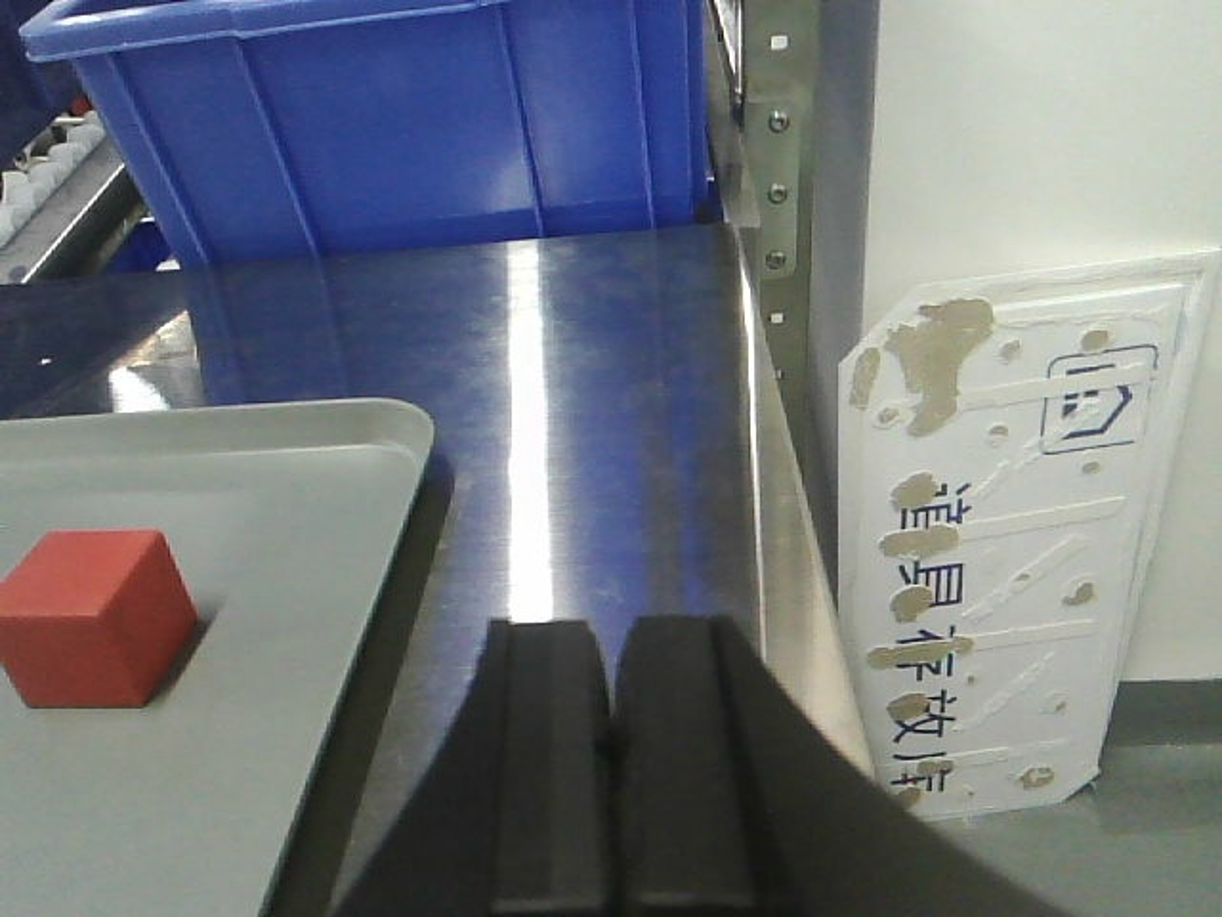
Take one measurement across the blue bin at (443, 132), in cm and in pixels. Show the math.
Actual size: about 31.6 cm
Edges: (109, 132), (703, 132)
Size in pixels = 703 - 109 = 594 px
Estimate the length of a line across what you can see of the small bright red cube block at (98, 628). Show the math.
Actual size: about 4.7 cm
Edges: (98, 532), (98, 705)
Size in pixels = 705 - 532 = 173 px
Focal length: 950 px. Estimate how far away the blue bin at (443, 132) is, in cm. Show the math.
Depth = focal length * actual size / size in pixels = 950 * 31.6 / 594 = 50.5 cm
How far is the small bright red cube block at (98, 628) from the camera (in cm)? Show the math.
Depth = focal length * actual size / size in pixels = 950 * 4.7 / 173 = 25.8 cm
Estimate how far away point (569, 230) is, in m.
0.54
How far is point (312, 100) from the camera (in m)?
0.50
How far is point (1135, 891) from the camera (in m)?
1.07
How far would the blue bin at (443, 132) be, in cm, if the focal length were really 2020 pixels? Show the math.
Depth = focal length * actual size / size in pixels = 2020 * 31.6 / 594 = 107.5 cm
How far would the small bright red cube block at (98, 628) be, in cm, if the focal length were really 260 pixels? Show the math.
Depth = focal length * actual size / size in pixels = 260 * 4.7 / 173 = 7.1 cm
